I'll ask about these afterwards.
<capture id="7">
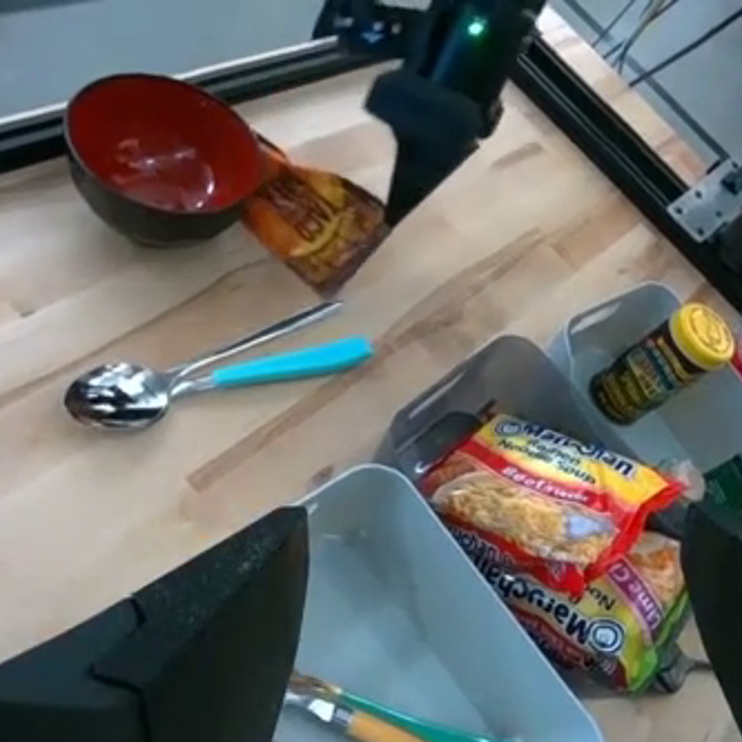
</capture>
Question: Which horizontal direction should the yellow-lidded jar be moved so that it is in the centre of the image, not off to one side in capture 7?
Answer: Left.

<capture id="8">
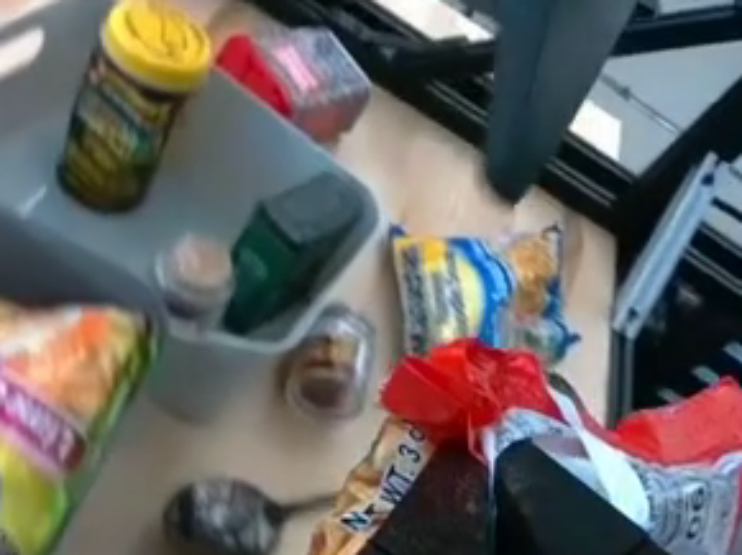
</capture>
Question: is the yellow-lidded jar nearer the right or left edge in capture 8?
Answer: Left.

